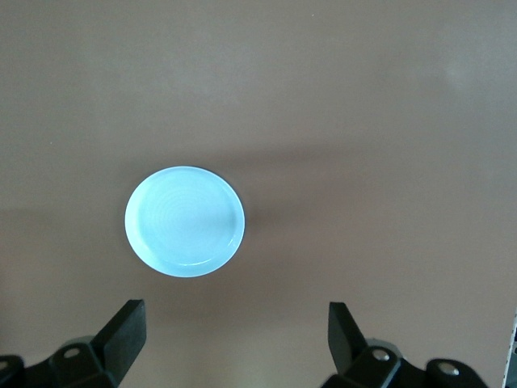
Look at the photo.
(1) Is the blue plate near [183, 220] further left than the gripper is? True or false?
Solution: true
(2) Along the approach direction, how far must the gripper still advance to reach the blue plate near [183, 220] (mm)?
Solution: 345 millimetres
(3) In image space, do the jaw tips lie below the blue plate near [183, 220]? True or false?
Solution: true
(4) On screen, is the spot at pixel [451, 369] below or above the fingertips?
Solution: below
